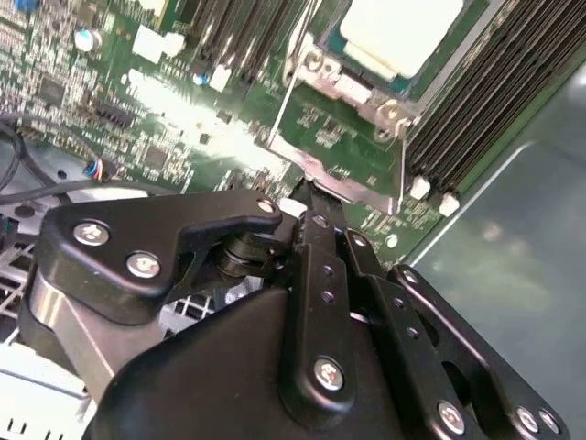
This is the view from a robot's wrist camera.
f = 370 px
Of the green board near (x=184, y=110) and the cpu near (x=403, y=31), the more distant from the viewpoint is the green board.
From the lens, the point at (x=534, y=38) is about 16.8 cm away.
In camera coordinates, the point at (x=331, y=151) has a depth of 19.8 cm.
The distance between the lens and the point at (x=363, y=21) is 15.9 cm.
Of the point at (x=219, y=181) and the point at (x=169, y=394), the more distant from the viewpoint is the point at (x=219, y=181).
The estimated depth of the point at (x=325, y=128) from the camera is 19.1 cm.
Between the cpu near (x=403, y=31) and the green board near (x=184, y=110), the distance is 11.2 cm.
